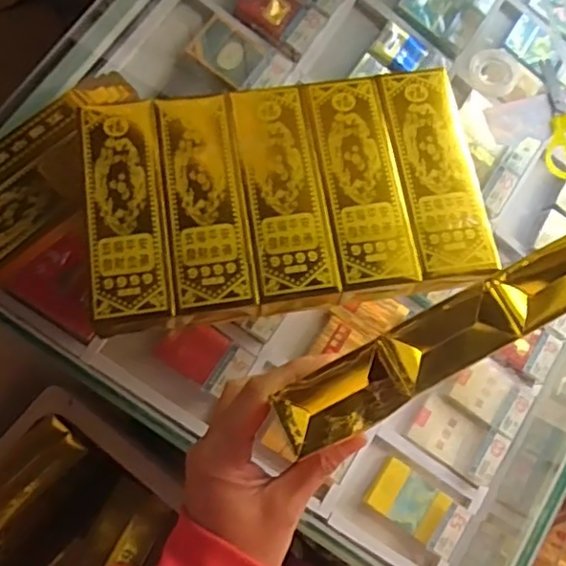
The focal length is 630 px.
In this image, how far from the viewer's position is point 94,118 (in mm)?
542

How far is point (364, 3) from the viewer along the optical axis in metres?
0.723

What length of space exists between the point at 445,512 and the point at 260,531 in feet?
1.237

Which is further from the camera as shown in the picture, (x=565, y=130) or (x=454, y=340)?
(x=565, y=130)

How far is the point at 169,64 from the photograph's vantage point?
2.251 feet

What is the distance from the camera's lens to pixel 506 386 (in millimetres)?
680

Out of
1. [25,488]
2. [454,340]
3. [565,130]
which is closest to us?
[454,340]

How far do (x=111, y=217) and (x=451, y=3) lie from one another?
52.9 centimetres

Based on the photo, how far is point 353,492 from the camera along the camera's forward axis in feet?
2.129

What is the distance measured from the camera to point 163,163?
1.739ft

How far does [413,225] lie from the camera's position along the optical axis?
0.514 meters

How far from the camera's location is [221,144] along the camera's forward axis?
54.1 centimetres

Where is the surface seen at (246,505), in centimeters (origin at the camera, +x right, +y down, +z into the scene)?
(-1.9, 11.6, 32.8)

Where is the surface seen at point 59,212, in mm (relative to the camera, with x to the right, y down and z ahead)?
(-192, -60, 554)

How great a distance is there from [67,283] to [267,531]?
1.198 ft

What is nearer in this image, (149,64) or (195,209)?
(195,209)

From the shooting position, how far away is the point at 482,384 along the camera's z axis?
26.60 inches

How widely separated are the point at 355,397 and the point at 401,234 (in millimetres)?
220

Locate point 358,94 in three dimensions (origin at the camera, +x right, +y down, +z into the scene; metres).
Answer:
(0.066, -0.164, 0.552)

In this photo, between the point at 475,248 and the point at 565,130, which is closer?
the point at 475,248

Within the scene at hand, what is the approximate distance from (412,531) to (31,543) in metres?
0.564

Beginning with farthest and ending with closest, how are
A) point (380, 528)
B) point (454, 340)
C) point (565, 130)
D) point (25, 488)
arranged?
point (25, 488), point (380, 528), point (565, 130), point (454, 340)

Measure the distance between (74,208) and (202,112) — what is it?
138 millimetres
